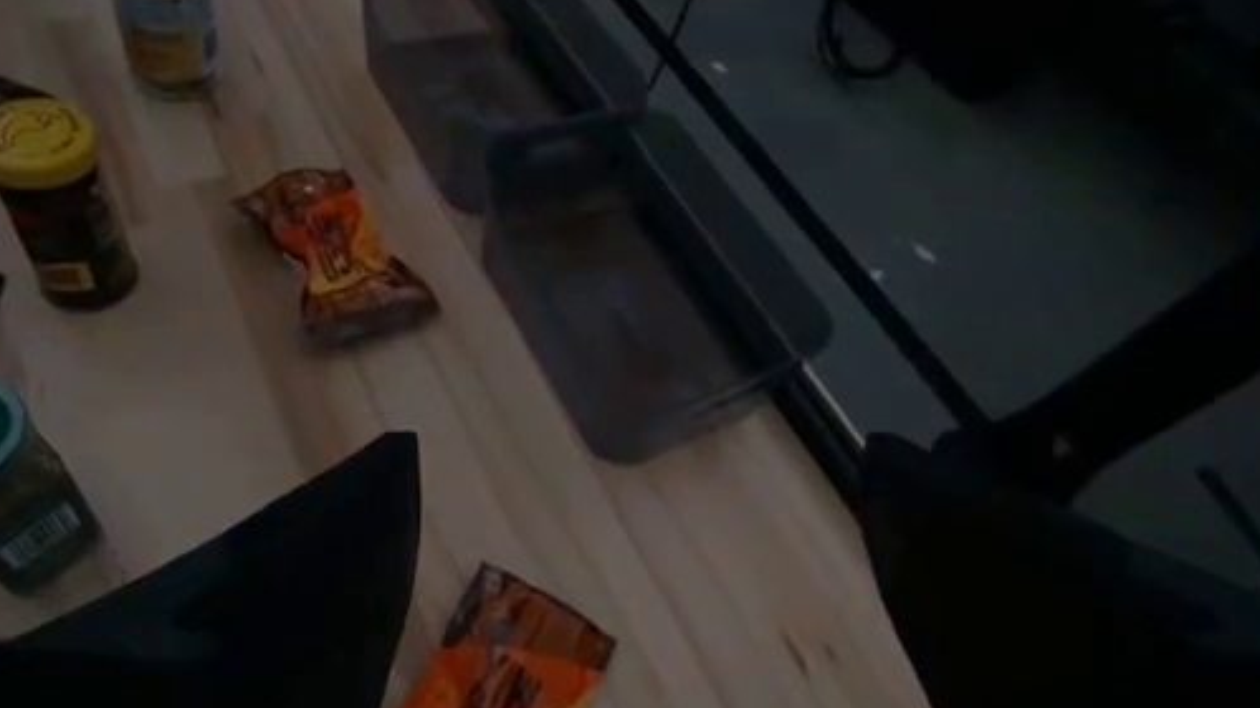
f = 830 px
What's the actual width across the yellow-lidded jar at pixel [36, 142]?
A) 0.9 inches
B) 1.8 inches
B) 1.8 inches
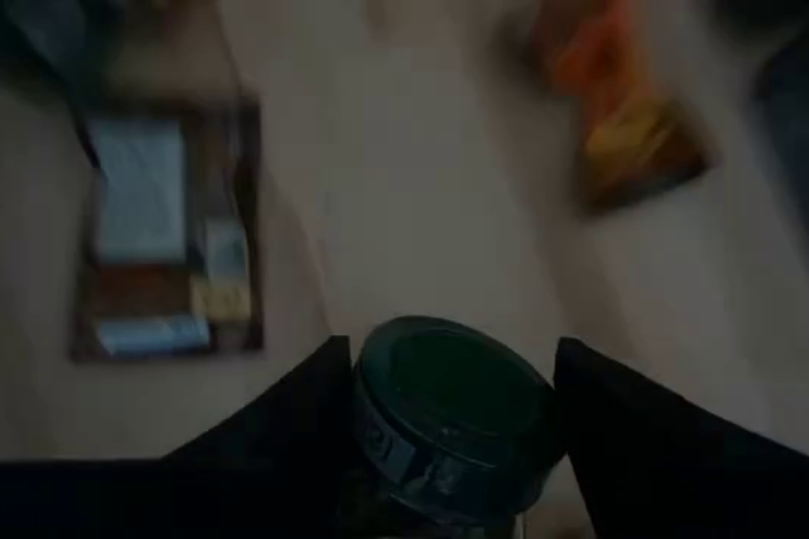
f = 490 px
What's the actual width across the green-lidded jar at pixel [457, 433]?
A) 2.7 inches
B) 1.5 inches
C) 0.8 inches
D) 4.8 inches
B) 1.5 inches
